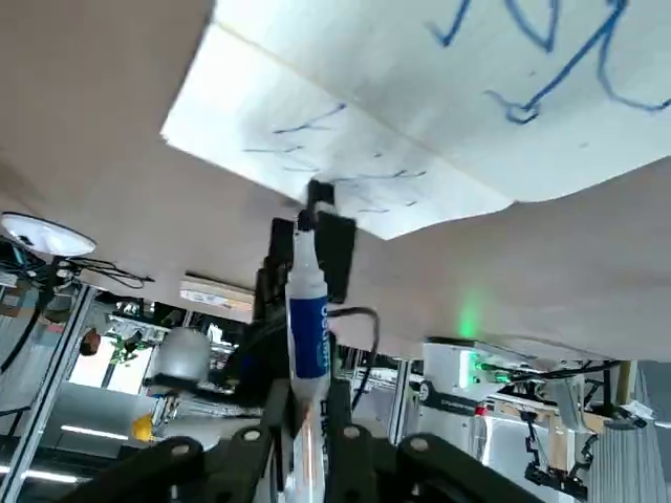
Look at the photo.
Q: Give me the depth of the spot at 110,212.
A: 51.7 centimeters.
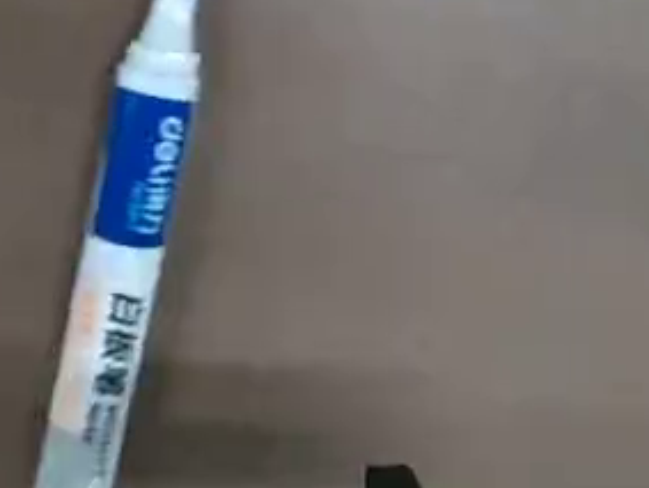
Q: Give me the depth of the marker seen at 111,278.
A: 16.2 centimeters.
